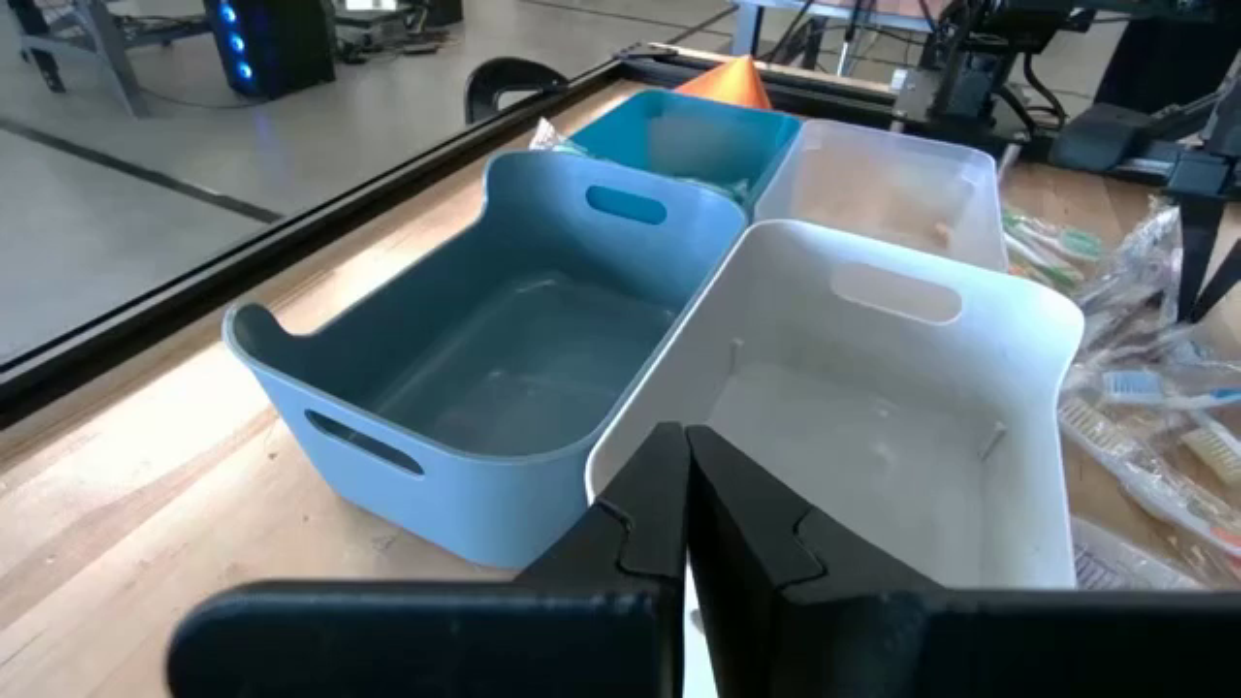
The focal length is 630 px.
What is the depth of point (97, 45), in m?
2.640
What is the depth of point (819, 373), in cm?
32.1
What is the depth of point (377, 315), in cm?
28.3
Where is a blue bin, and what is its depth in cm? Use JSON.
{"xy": [450, 390], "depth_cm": 30.4}
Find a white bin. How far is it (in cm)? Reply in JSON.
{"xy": [867, 357], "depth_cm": 30.6}
